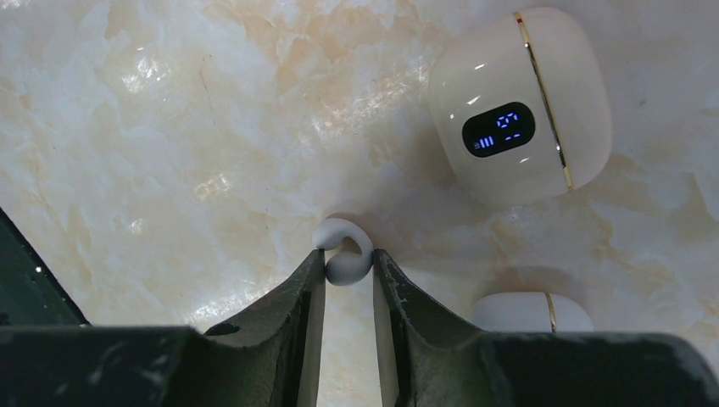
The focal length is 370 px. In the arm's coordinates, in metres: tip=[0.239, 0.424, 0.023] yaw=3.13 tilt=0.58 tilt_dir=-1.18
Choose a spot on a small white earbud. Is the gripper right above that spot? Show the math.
Small white earbud: at (348, 264)
Where the gripper would land: (349, 256)
Error right in the image ≈ -0.001 m
Error up in the image ≈ -0.003 m
Image right, in the arm's axes = (cos(yaw), sin(yaw)) = (cos(3.13), sin(3.13)) = (-1.000, 0.012)
Image up, in the arm's axes = (-sin(yaw), cos(yaw)) = (-0.012, -1.000)
Move = error right × image right + error up × image up = -0.001 × (-1.000, 0.012) + (-0.003) × (-0.012, -1.000) = (0.001, 0.003) m
New position = tip + move = (0.239, 0.424) + (0.001, 0.003) = (0.240, 0.427) m
Length of the move = √(0.001² + 0.003²) = 0.003 m
Lined up (within 0.02 m)? 0.003 < 0.02, so yes
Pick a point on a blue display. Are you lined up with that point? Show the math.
Blue display: at (498, 131)
Where the gripper would land: (349, 256)
Error right in the image ≈ 0.048 m
Error up in the image ≈ 0.056 m
Image right, in the arm's axes = (cos(yaw), sin(yaw)) = (cos(3.13), sin(3.13)) = (-1.000, 0.012)
Image up, in the arm's axes = (-sin(yaw), cos(yaw)) = (-0.012, -1.000)
Move = error right × image right + error up × image up = 0.048 × (-1.000, 0.012) + 0.056 × (-0.012, -1.000) = (-0.049, -0.055) m
New position = tip + move = (0.239, 0.424) + (-0.049, -0.055) = (0.190, 0.369) m
Length of the move = √((-0.049)² + (-0.055)²) = 0.074 m
Lined up (within 0.02 m)? 0.074 ≥ 0.02, so no
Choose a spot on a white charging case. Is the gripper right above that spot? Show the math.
White charging case: at (520, 103)
Where the gripper would land: (349, 256)
Error right in the image ≈ 0.052 m
Error up in the image ≈ 0.063 m
Image right, in the arm's axes = (cos(yaw), sin(yaw)) = (cos(3.13), sin(3.13)) = (-1.000, 0.012)
Image up, in the arm's axes = (-sin(yaw), cos(yaw)) = (-0.012, -1.000)
Move = error right × image right + error up × image up = 0.052 × (-1.000, 0.012) + 0.063 × (-0.012, -1.000) = (-0.053, -0.062) m
New position = tip + move = (0.239, 0.424) + (-0.053, -0.062) = (0.186, 0.362) m
Length of the move = √((-0.053)² + (-0.062)²) = 0.082 m
Lined up (within 0.02 m)? 0.082 ≥ 0.02, so no
